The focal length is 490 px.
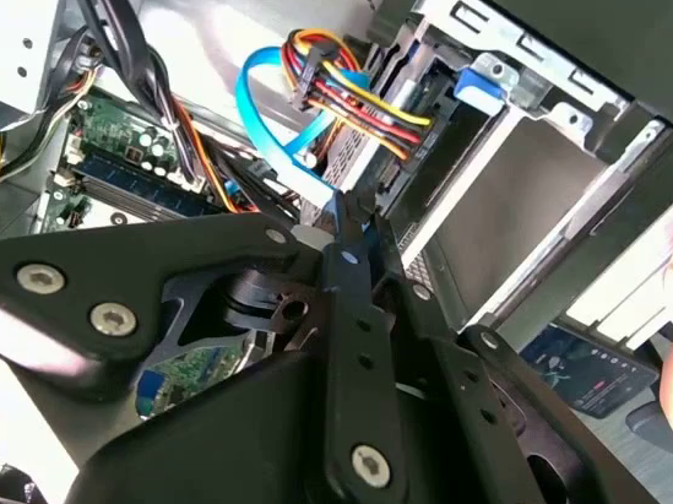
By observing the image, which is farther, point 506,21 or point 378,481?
point 506,21

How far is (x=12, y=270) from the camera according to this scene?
6.8cm

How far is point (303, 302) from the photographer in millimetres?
112

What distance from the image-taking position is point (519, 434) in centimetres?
10.5

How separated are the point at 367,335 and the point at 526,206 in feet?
0.63

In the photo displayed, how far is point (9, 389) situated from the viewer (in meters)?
0.07

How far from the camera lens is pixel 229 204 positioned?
30.6 cm

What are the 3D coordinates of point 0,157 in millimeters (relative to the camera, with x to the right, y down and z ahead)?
(-217, -61, 304)

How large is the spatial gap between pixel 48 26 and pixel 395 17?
0.362 feet

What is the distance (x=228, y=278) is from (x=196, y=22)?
0.26 meters

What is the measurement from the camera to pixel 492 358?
0.11m

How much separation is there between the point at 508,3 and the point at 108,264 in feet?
0.44

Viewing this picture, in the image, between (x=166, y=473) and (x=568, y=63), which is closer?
(x=166, y=473)

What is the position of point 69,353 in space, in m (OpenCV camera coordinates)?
(-0.036, 0.014, 0.063)

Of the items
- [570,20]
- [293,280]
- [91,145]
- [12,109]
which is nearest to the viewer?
[293,280]

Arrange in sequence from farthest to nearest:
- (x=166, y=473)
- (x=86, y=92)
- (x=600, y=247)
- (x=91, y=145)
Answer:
1. (x=91, y=145)
2. (x=86, y=92)
3. (x=600, y=247)
4. (x=166, y=473)

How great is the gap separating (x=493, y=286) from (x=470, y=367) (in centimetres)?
17.0

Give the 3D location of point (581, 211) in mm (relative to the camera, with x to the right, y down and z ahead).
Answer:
(95, -16, 191)

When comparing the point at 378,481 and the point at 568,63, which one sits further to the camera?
the point at 568,63

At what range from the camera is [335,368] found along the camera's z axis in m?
0.08

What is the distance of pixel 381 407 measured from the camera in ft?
0.24

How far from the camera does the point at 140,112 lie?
31.9cm
